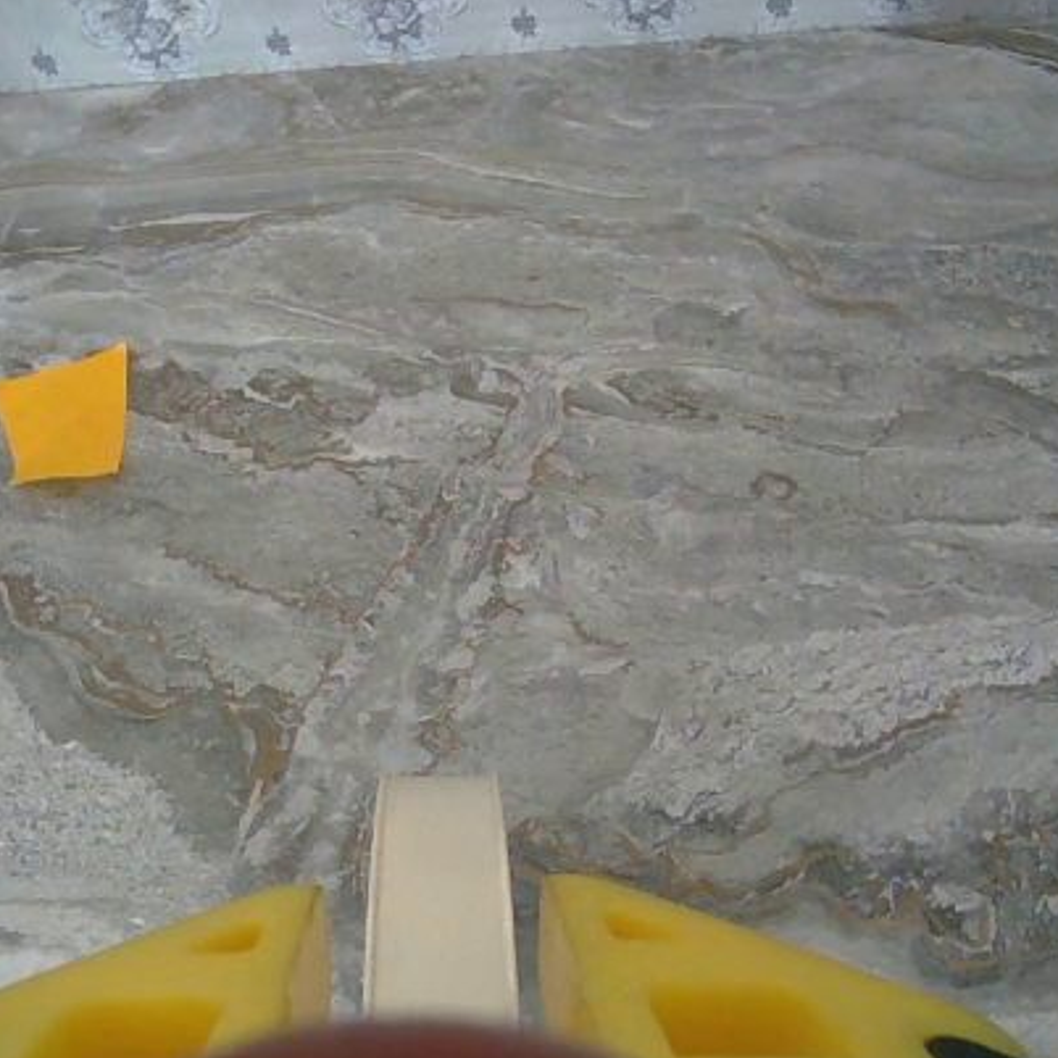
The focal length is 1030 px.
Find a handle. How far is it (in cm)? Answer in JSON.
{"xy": [438, 832], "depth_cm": 10.0}
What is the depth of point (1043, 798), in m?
0.265
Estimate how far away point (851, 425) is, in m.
0.342
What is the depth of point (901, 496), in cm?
32.3
